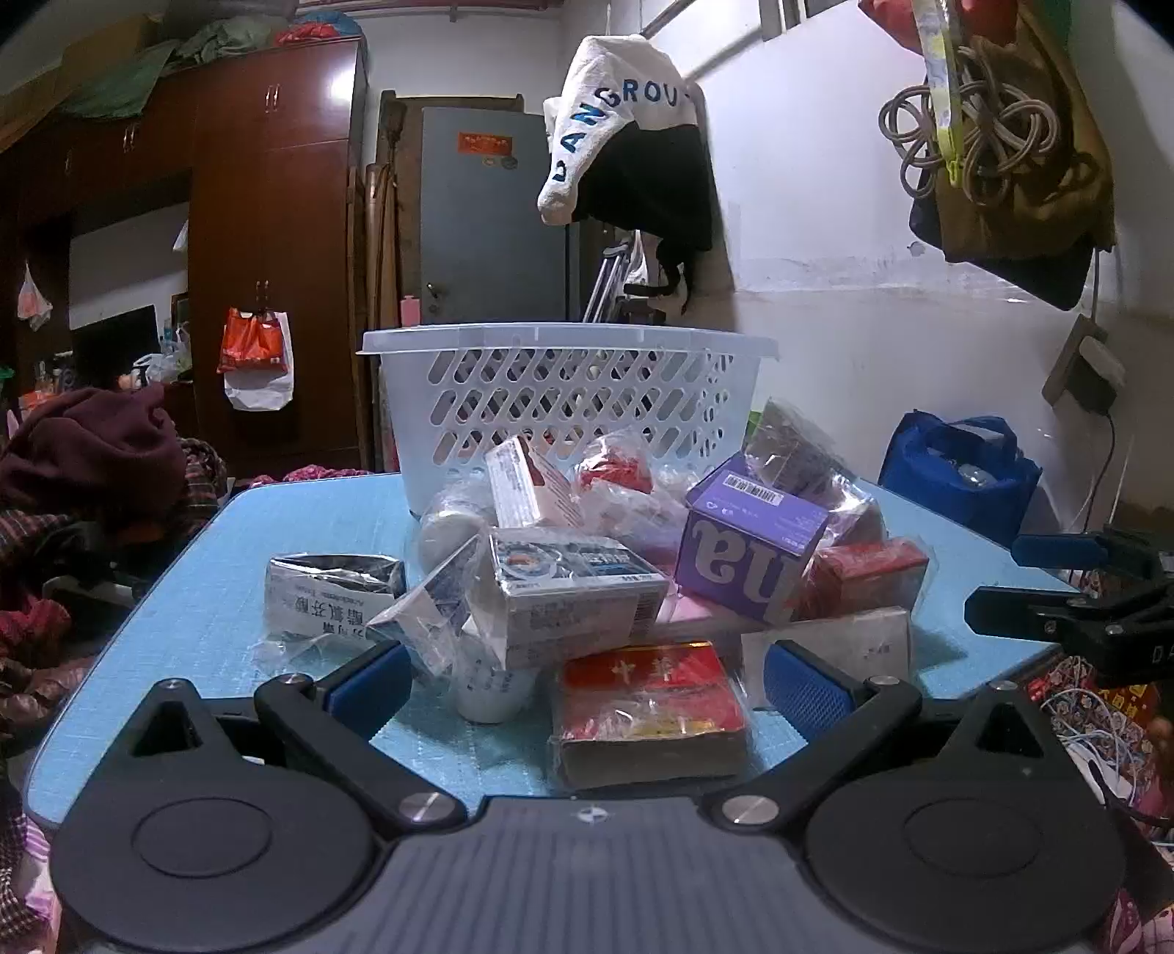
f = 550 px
Pick the farther one: the white plastic basket or the silver foil pouch.

It's the white plastic basket.

For my lab report, what is the width of the purple carton?

Around 50 mm, I'd say.

How far is the purple carton from me, looking through this camera?

Depth: 200 mm.

The silver foil pouch located at column 331, row 595 from the red pack located at column 650, row 716, distance?

Close to 133 mm.

From this vantage point, how far off is the red pack?

162 mm.

Please tell me the depth of the grey-white box as seen from the camera.

The grey-white box sits about 170 mm away.

